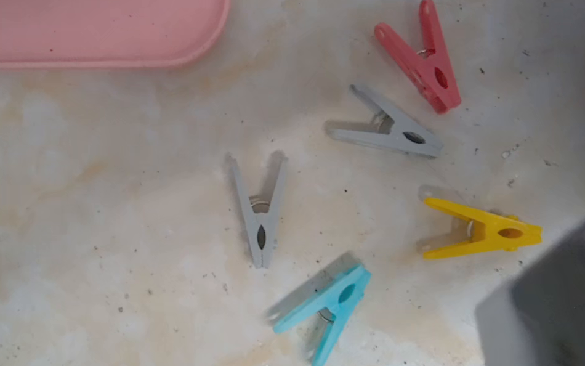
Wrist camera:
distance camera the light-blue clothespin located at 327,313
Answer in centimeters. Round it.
Its depth is about 22 cm.
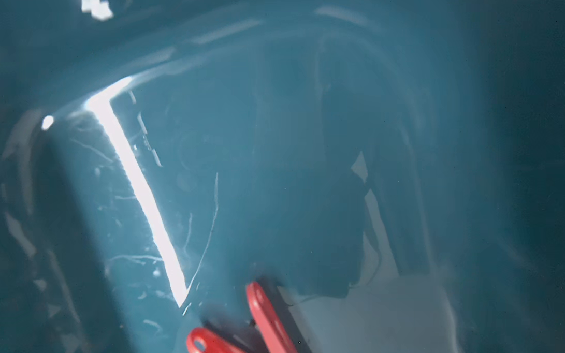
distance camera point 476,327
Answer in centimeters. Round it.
Its depth is about 12 cm.
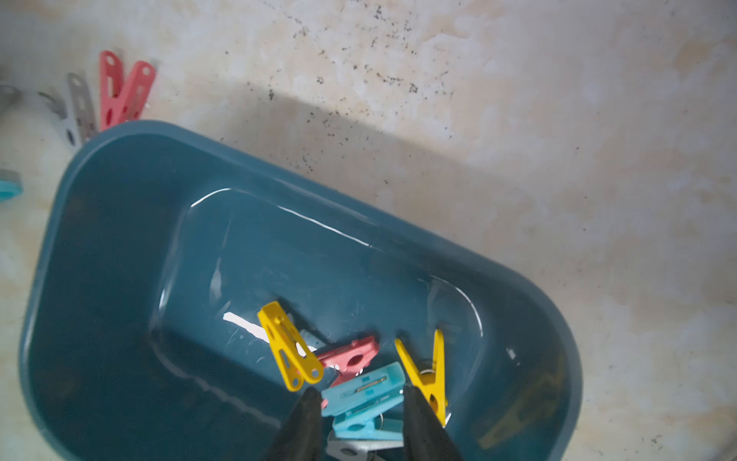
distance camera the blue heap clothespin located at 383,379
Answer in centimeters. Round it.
Its depth is about 17 cm.
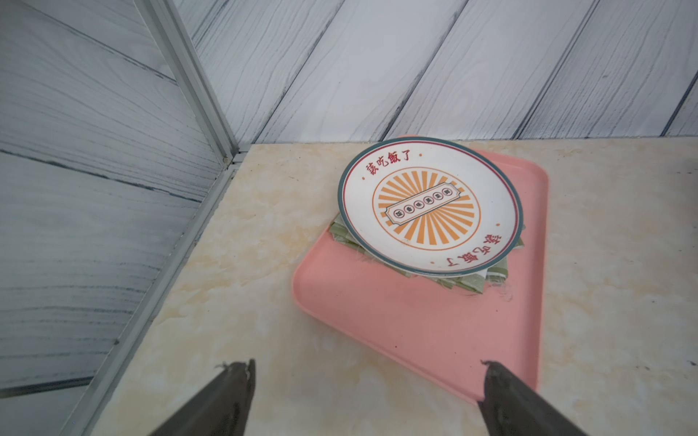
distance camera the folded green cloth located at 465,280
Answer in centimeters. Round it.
Its depth is about 23 cm.
